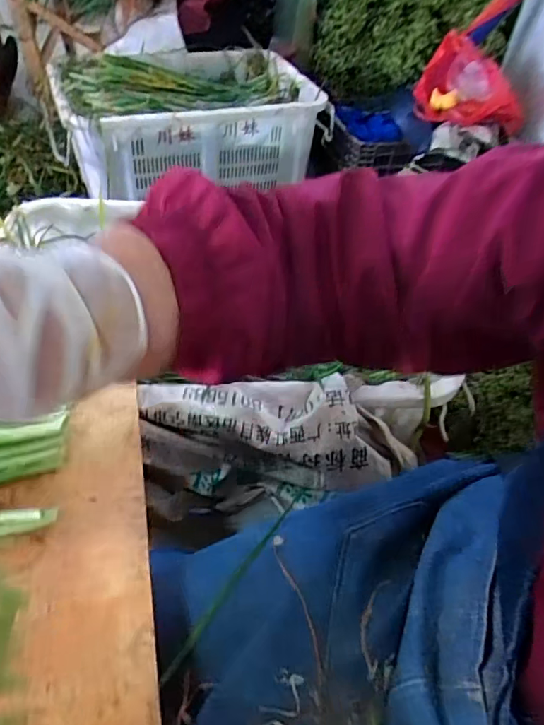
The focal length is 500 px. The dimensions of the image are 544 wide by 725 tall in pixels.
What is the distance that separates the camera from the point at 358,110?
1.312 metres

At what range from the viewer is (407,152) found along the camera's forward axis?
1304 mm

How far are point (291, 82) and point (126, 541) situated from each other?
1.344 m

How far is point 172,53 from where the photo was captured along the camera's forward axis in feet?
4.566

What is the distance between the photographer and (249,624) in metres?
0.379

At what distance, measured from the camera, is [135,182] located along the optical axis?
1266 mm

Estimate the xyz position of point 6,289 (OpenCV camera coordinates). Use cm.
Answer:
(-8.2, -2.2, 15.5)

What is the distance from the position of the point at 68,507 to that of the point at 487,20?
56.83 inches

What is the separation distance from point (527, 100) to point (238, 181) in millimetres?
772

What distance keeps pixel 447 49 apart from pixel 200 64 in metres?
0.663

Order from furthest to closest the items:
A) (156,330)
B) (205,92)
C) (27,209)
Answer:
1. (205,92)
2. (27,209)
3. (156,330)

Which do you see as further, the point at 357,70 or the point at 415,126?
the point at 357,70

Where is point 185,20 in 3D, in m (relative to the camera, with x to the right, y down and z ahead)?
(-0.236, -0.935, 1.378)

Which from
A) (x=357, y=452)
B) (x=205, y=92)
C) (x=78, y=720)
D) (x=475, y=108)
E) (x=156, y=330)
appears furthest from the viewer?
(x=205, y=92)

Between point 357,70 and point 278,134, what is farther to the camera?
point 357,70

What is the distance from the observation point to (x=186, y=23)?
1.383 meters

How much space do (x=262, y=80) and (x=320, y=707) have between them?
1.493 meters

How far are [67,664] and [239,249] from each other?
9.76 inches

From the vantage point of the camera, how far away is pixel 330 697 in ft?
1.172

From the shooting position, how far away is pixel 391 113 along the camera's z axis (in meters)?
1.301

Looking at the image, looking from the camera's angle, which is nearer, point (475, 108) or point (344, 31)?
point (475, 108)

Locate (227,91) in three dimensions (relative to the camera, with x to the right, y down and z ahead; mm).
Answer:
(-126, -760, 1415)

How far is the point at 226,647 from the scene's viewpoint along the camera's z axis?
366 mm
